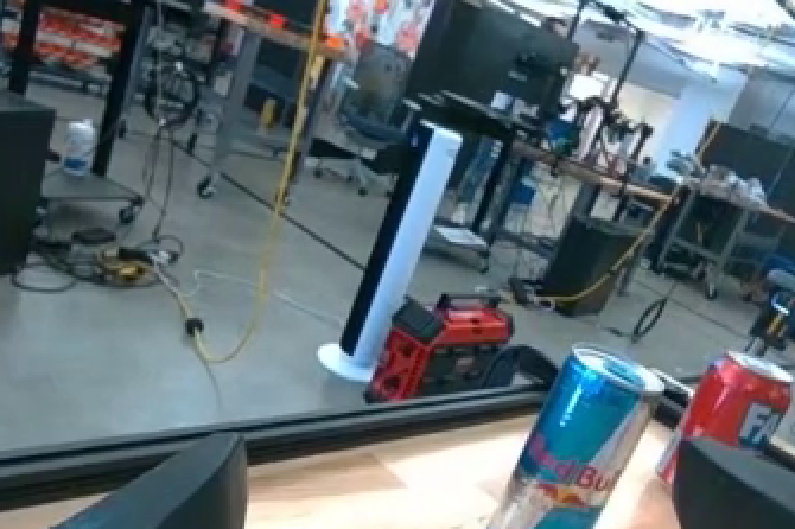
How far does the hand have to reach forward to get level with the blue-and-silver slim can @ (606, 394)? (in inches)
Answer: Roughly 9.8 in ahead of the tips.
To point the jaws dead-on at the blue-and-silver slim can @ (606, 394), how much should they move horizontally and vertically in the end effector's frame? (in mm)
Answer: Go 94 mm right and 101 mm down.
